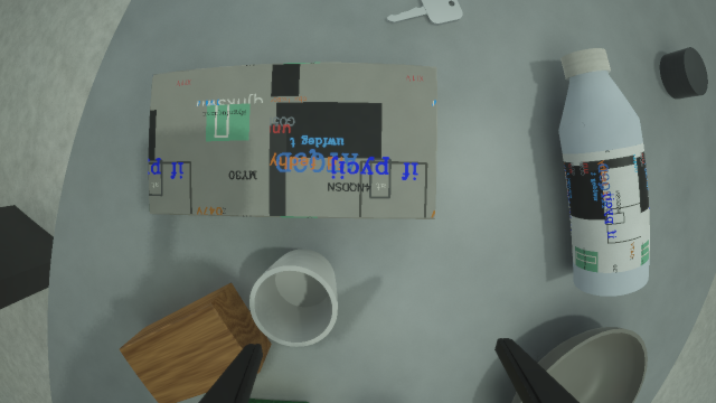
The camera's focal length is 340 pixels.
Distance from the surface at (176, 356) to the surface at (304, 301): 85 millimetres
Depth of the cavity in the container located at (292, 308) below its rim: 40 millimetres
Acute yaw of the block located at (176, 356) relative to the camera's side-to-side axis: 28 degrees
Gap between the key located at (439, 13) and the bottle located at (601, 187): 65 millimetres
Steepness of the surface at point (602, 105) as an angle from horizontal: 40 degrees
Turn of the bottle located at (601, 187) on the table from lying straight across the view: 78 degrees
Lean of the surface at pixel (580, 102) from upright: 19 degrees
